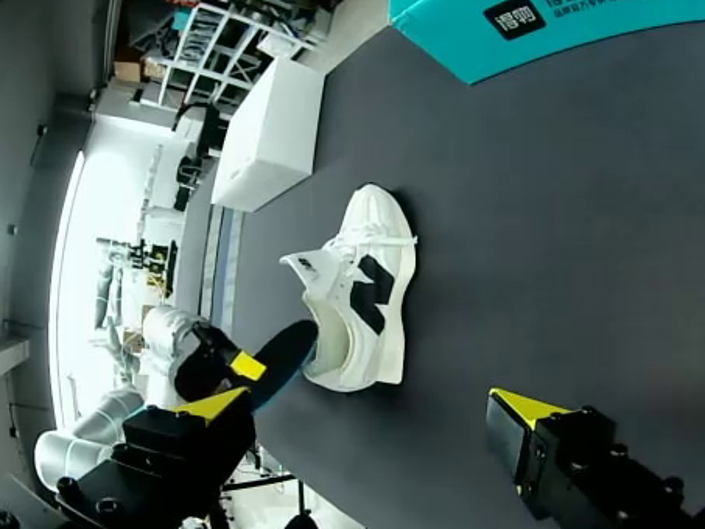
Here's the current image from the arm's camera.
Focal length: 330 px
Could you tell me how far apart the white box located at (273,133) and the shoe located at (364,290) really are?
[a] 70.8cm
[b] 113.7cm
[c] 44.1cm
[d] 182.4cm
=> [c]
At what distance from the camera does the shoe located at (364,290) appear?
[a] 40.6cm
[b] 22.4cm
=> [a]
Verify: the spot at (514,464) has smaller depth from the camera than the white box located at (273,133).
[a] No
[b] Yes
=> [b]
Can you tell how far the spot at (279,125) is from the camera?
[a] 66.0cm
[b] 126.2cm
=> [a]
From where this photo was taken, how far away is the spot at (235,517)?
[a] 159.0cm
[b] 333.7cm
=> [b]
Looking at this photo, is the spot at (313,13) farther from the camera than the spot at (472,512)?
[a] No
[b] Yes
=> [b]
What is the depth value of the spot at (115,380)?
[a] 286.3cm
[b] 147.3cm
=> [b]
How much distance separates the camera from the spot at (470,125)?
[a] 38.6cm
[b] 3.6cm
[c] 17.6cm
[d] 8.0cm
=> [a]
